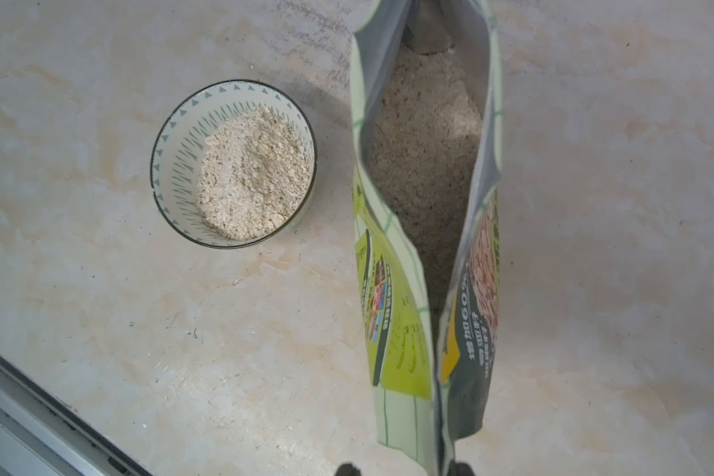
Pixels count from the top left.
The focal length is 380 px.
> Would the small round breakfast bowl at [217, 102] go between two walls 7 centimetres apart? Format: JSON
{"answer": false}
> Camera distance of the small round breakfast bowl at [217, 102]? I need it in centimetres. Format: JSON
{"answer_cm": 27.6}
